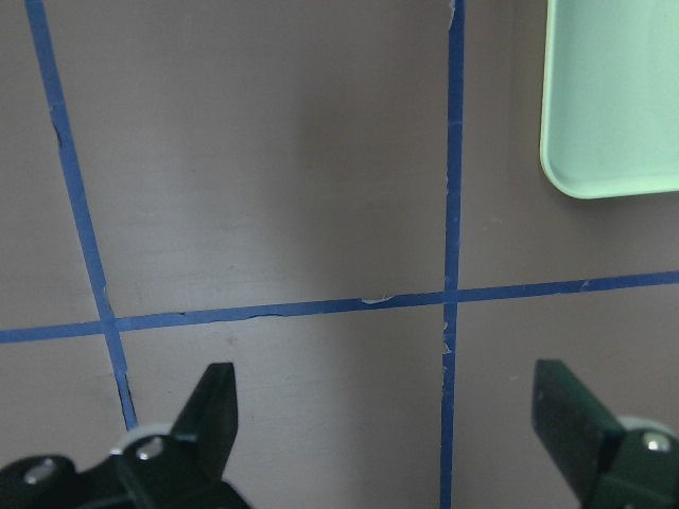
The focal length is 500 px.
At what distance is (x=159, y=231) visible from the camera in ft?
1.058

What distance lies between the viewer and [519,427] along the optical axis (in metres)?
0.400

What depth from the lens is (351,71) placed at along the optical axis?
0.301 m

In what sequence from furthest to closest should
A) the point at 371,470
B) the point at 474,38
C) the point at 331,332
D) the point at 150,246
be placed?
the point at 371,470 → the point at 331,332 → the point at 150,246 → the point at 474,38

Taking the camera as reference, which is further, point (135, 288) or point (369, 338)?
point (369, 338)

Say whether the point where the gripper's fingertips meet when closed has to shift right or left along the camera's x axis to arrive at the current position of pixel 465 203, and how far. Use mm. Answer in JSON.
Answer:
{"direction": "right", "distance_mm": 67}

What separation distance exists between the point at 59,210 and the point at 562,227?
33.3 centimetres

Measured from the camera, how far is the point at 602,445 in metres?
0.107

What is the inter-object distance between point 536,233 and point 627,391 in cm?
16.5

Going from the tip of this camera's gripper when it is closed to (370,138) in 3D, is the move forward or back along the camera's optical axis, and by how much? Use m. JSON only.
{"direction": "forward", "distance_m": 0.156}

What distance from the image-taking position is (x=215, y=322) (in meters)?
0.346

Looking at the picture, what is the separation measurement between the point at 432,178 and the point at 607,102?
12.2cm

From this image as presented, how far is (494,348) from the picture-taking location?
0.373m

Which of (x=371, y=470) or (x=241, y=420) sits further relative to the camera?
(x=371, y=470)

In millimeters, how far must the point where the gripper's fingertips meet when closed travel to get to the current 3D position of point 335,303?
191

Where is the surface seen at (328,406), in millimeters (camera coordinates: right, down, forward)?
(-15, 117, 376)

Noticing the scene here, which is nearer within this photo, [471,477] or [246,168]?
[246,168]

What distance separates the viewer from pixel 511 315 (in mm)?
366

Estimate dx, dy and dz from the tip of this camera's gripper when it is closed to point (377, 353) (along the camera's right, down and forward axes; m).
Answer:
(0.010, 0.036, 0.206)

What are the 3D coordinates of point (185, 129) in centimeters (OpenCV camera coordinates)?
(-10.0, -7.5, 30.3)

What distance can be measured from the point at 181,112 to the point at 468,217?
0.196 metres

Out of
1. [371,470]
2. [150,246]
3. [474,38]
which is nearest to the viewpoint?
[474,38]

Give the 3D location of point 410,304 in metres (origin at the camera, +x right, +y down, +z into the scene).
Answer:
(0.044, 0.037, 0.355)

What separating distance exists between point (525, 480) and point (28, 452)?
15.55 inches

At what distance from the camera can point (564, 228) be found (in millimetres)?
347

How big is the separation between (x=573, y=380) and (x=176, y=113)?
263mm

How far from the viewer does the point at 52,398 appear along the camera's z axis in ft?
1.165
